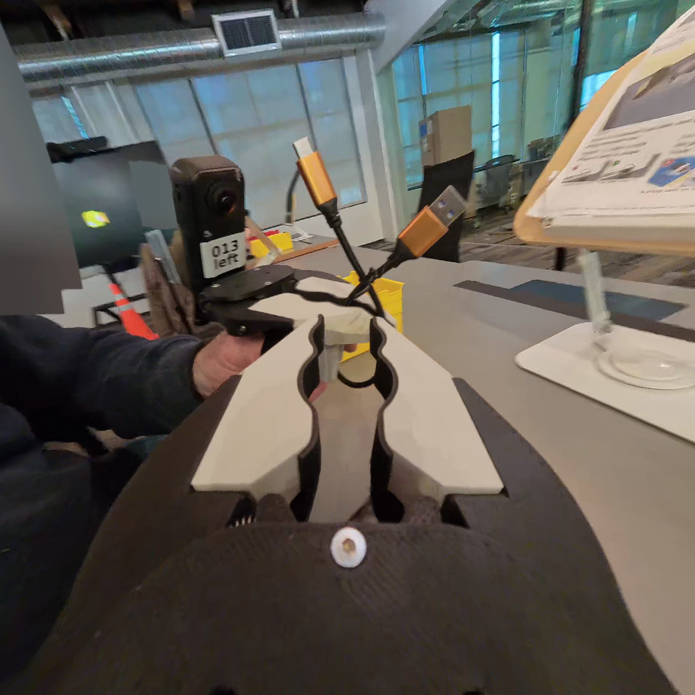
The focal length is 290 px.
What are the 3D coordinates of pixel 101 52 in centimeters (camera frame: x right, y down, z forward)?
(-259.2, -311.1, 307.3)

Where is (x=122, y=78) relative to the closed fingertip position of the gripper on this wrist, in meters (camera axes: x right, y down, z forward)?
(-2.822, -3.360, 3.499)

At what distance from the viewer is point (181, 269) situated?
193.8 centimetres

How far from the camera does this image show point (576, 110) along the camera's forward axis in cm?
138.9

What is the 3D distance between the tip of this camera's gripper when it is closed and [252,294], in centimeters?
8.8

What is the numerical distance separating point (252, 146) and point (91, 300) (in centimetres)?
319.9

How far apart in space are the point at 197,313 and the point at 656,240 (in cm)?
237.8

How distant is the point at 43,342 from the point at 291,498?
39.1 cm

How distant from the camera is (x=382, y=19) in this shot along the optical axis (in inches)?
150.87

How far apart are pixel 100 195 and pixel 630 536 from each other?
4161 mm

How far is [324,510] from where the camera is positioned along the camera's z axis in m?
0.28

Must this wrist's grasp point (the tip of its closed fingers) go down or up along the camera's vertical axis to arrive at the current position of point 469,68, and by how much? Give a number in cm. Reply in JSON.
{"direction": "up", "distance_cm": 467.6}

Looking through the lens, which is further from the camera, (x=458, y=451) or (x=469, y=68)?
(x=469, y=68)

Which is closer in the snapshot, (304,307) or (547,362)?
(304,307)

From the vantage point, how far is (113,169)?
2.90 meters

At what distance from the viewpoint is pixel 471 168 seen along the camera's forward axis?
115.7 cm

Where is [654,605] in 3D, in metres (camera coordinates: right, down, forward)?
(0.185, 0.155, 0.175)

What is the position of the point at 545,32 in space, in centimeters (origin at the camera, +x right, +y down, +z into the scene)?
(311.4, -494.5, 458.1)

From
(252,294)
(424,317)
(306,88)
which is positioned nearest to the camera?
(252,294)

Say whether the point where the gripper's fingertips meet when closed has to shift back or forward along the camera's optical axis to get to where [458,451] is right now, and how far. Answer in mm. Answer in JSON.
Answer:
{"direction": "back", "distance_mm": 82}

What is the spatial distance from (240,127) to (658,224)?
5.50m

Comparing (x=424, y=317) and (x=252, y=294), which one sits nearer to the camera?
(x=252, y=294)

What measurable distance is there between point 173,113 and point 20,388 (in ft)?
17.64

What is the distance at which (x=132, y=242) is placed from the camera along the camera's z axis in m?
3.14

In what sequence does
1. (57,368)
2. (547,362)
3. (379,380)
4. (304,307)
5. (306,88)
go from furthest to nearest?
1. (306,88)
2. (547,362)
3. (57,368)
4. (304,307)
5. (379,380)

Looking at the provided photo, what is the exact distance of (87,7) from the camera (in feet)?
9.96

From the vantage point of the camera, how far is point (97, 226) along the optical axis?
2996 mm
